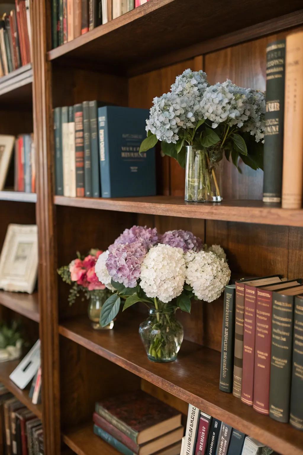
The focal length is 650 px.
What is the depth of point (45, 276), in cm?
180.9
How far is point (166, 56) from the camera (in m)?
1.720
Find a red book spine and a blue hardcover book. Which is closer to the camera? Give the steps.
Red book spine: pixel (262, 352), depth ≈ 122.6 cm
Blue hardcover book: pixel (125, 153), depth ≈ 165.4 cm
Comparison: 122.6 < 165.4
Answer: red book spine
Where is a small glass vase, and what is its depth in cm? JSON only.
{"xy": [201, 176], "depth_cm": 137.4}
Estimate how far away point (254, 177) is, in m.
1.529
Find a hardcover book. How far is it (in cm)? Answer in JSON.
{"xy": [228, 340], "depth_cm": 130.2}
